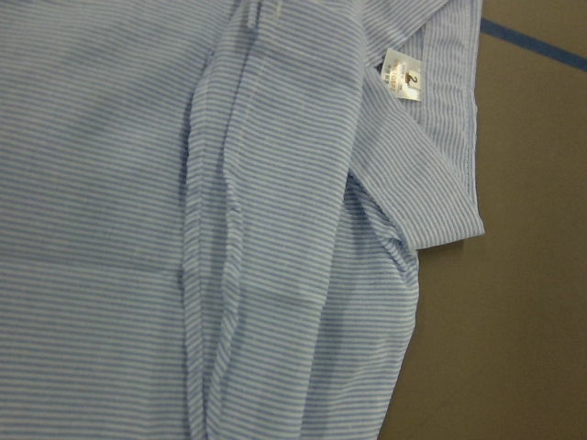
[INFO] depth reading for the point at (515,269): 0.236 m
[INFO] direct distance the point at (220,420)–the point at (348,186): 0.120 m
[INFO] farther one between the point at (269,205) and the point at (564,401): the point at (564,401)
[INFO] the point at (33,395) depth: 0.155 m
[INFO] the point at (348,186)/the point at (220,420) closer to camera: the point at (220,420)
